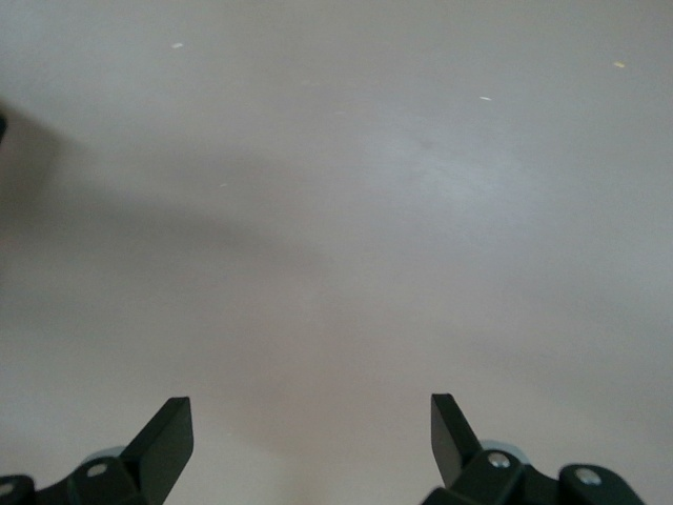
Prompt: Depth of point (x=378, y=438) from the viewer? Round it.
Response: About 53 cm

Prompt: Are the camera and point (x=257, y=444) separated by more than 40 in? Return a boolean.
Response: False

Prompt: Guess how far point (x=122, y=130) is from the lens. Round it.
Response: About 44 cm

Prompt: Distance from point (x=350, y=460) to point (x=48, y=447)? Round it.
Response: About 39 cm

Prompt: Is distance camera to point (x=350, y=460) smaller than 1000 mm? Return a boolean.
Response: True

